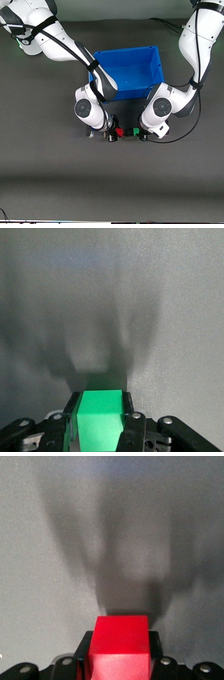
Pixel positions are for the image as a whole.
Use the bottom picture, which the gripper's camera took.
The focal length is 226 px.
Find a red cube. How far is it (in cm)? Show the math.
Position in the image: (119, 655)
Edge pixels: (89, 655), (150, 655)
Span in the image = 150 − 89 = 61 px
Physical span ≈ 3.4 cm
Depth = focal length × physical span ÷ span in the image = 226 × 3.4 ÷ 61 = 12.6 cm
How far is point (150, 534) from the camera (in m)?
0.142
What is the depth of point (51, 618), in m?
0.175
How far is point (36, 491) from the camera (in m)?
0.131
